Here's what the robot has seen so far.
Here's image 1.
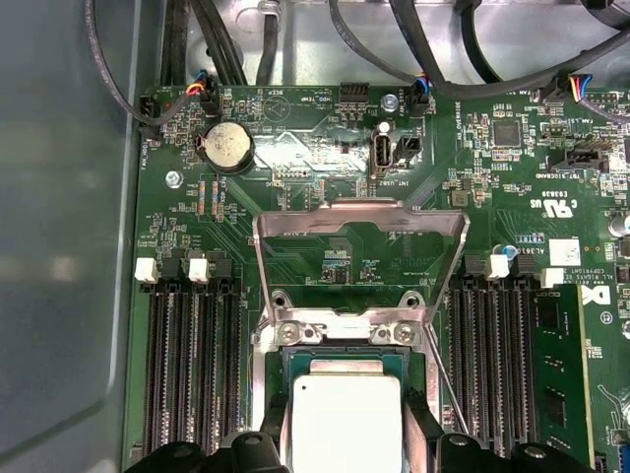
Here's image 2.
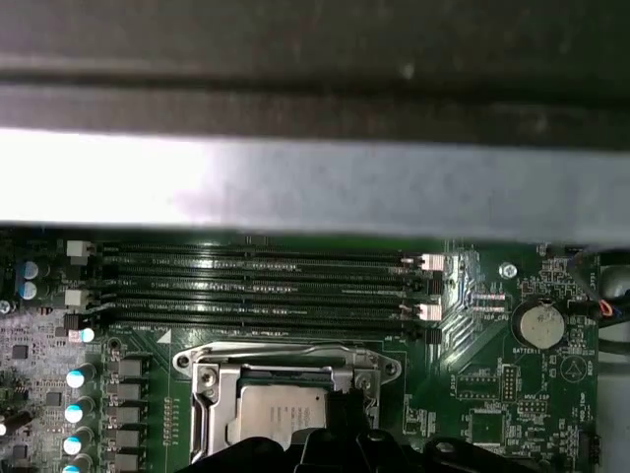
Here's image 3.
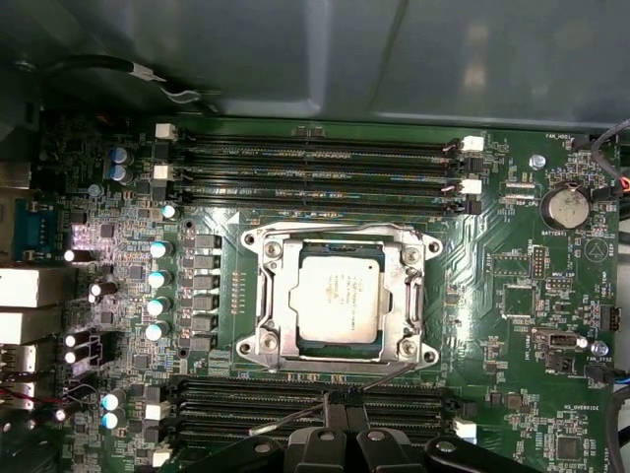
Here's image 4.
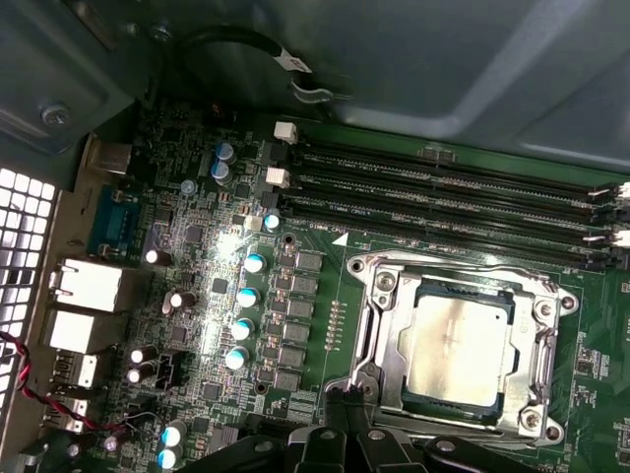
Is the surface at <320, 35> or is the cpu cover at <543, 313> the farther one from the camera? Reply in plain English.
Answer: The cpu cover at <543, 313> sits farther back.
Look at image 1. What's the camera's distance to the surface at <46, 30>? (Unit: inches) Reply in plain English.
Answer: Depth: 4.6 in.
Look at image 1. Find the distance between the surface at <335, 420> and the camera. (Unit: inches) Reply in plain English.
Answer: Its depth is about 5.6 in.
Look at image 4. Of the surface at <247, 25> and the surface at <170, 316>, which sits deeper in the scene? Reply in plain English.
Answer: The surface at <170, 316> is the farther one.
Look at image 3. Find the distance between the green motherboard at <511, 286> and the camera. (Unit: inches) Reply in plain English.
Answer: It's 7.8 in away.
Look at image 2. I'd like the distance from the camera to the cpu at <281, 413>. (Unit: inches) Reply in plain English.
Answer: About 6.6 in from the camera.
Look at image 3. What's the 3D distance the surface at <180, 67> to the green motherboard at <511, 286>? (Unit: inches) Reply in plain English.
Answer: I get 7.4 in.
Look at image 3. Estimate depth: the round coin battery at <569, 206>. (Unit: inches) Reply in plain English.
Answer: Looks like 7.6 in.
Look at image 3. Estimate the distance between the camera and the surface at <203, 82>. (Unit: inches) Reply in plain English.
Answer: Close to 6.9 in.
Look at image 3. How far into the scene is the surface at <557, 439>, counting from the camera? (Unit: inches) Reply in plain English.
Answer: The depth is 7.8 in.
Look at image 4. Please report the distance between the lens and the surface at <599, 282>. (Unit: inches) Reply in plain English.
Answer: I'd estimate 6.8 in.
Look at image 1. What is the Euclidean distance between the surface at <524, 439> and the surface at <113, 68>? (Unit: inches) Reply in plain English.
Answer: Estimated: 8.6 in.
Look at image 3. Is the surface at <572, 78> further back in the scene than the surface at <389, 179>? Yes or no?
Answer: no
